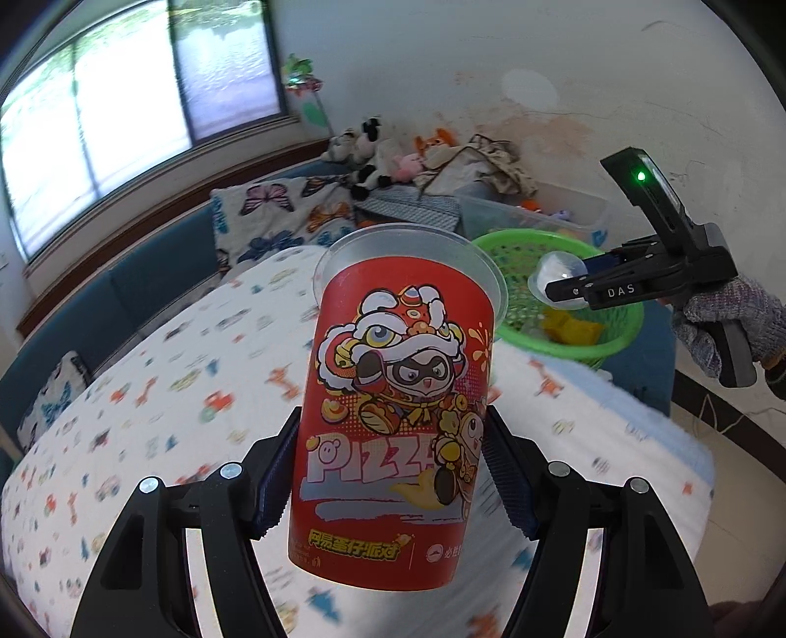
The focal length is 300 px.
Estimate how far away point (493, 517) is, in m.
0.168
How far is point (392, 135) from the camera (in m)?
1.117
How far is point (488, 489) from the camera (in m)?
0.185
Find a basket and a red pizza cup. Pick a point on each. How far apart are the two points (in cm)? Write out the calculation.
Basket: pixel (517, 251), depth ≈ 45.5 cm
Red pizza cup: pixel (413, 302), depth ≈ 9.2 cm
Difference across the image ≈ 23.5 cm
Depth difference = 45.5 − 9.2 = 36.3 cm
Straight-line distance = √(difference across the image² + depth difference²) = √(23.5² + 36.3²) = 43.2 cm
